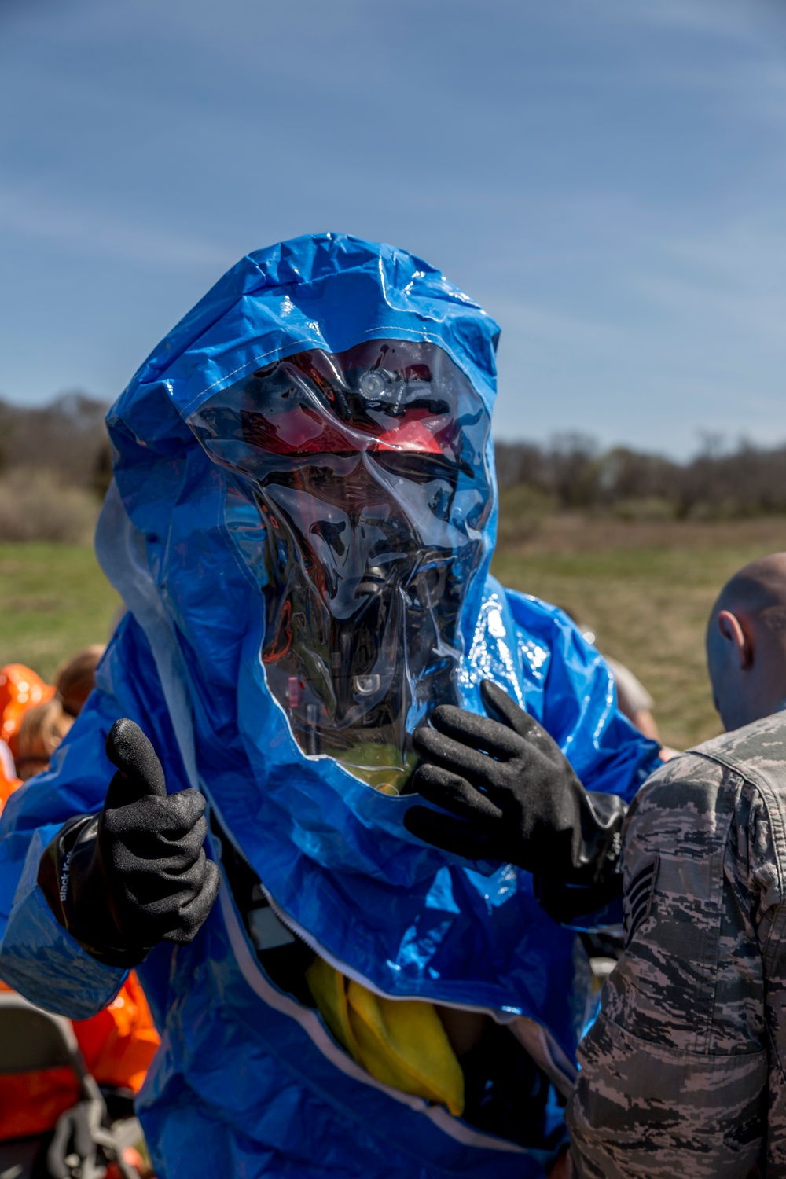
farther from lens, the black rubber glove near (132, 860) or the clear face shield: The clear face shield.
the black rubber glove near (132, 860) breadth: 11.7 cm.
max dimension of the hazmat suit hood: 60.3 cm.
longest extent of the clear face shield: 34.3 cm.
